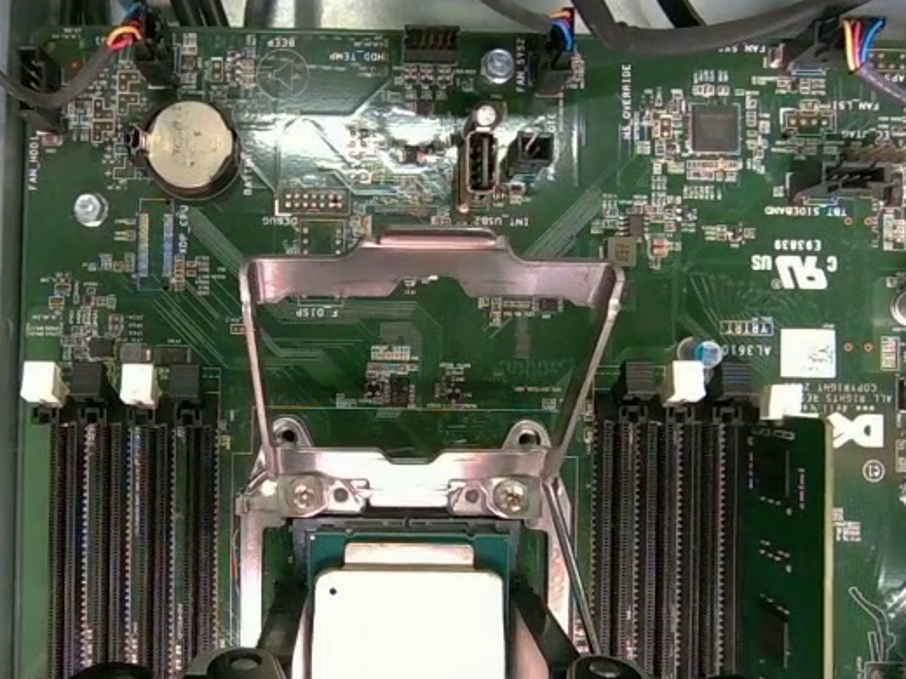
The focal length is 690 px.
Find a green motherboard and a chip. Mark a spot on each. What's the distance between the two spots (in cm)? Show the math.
Green motherboard: pixel (750, 188), depth ≈ 16.2 cm
Chip: pixel (715, 122), depth ≈ 16.2 cm
Gap in the image plane ≈ 1.8 cm
Depth gap = 16.2 - 16.2 = 0.0 cm
Straight-line distance = sqrt(gap in the image plane^2 + depth gap^2) = sqrt(1.8^2 + 0.0^2) = 1.8 cm
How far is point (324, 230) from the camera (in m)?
0.161
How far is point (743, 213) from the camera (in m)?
0.162
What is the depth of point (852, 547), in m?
0.160
